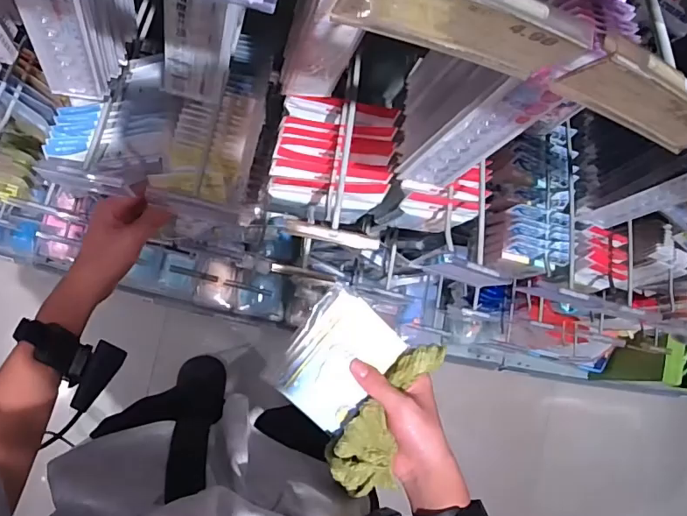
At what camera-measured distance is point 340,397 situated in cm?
45.1

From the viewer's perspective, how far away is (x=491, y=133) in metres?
0.327

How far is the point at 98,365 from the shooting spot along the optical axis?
0.438 m

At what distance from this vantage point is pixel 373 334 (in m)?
0.470

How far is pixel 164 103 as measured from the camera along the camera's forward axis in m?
0.478

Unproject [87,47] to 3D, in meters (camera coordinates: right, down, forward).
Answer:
(-0.156, -0.133, 0.293)

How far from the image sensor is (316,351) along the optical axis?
450mm

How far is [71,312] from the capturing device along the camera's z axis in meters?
0.420

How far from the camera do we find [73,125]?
457 millimetres

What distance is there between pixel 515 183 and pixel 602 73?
48.4 cm

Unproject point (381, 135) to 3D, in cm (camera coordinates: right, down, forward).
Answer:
(4.2, -12.7, 56.0)

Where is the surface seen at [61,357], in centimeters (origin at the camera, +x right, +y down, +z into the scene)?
(-23.7, 8.9, 41.3)

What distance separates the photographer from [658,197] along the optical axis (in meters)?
0.381
